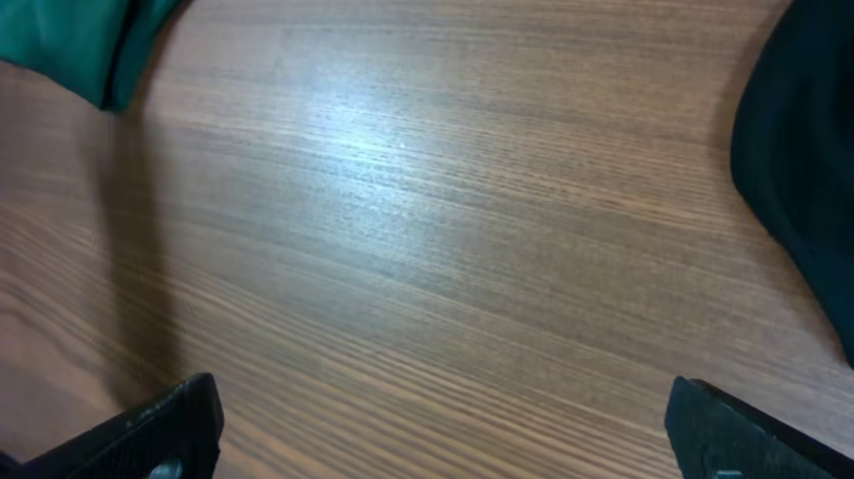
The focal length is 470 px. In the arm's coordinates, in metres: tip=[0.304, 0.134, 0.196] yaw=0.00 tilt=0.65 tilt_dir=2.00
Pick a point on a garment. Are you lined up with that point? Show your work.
Garment: at (824, 145)
Where the gripper would land if lowered vertically: (557, 333)
Offset right in the picture ≈ 0.134 m
Offset up in the picture ≈ 0.094 m
Picture right, in the arm's axes = (cos(yaw), sin(yaw)) = (cos(0.00), sin(0.00)) = (1.000, 0.000)
Picture up, in the arm's axes = (-sin(yaw), cos(yaw)) = (0.000, 1.000)
Move = offset right * picture right + offset up * picture up = 0.134 * (1.000, 0.000) + 0.094 * (0.000, 1.000) = (0.134, 0.094) m
New position = tip + move = (0.304, 0.134) + (0.134, 0.094) = (0.438, 0.228) m
Length of the move = sqrt(0.134^2 + 0.094^2) = 0.164 m
Lined up (within 0.02 m)? 0.164 >= 0.02, so no
